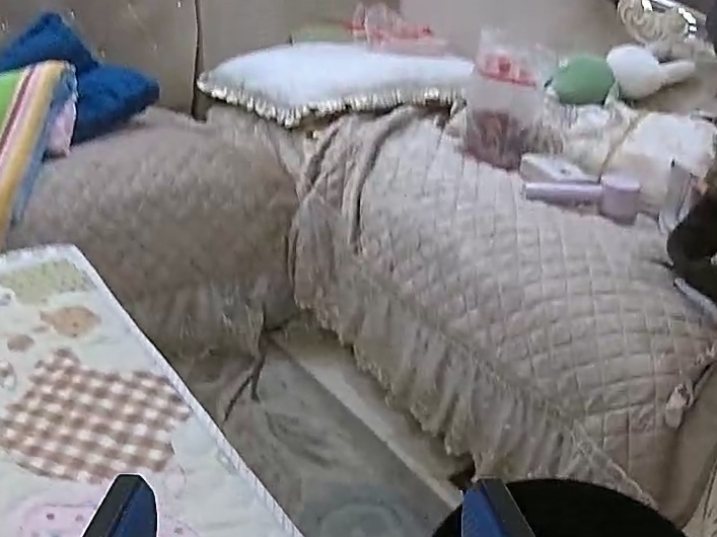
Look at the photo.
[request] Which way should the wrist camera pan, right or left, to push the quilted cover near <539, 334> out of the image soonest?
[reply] Left.
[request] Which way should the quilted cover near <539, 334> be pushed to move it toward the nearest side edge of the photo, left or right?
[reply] Right.
